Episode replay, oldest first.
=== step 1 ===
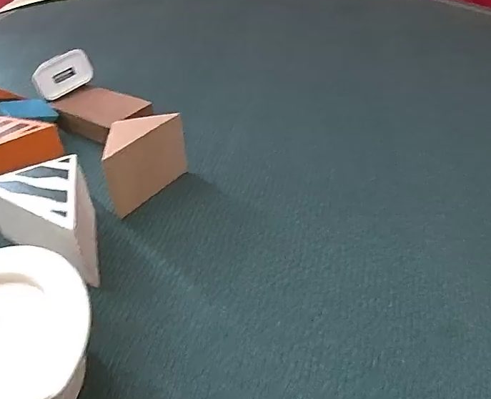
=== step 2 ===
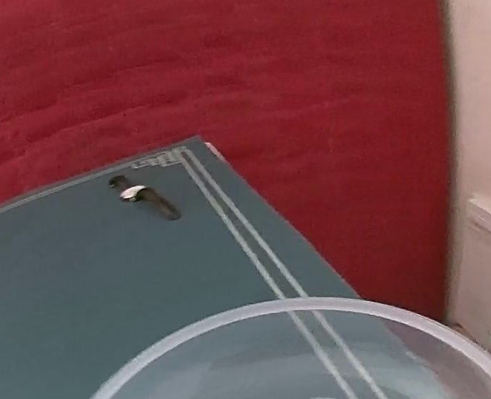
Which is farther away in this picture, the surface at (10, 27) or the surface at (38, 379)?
the surface at (10, 27)

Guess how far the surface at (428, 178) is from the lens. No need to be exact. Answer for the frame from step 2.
~878 millimetres

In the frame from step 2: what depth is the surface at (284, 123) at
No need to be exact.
~752 millimetres

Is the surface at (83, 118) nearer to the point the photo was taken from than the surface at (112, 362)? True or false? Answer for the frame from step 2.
false

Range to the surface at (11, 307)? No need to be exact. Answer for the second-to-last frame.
~115 millimetres

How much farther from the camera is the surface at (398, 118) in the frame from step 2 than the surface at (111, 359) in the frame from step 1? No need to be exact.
692 millimetres

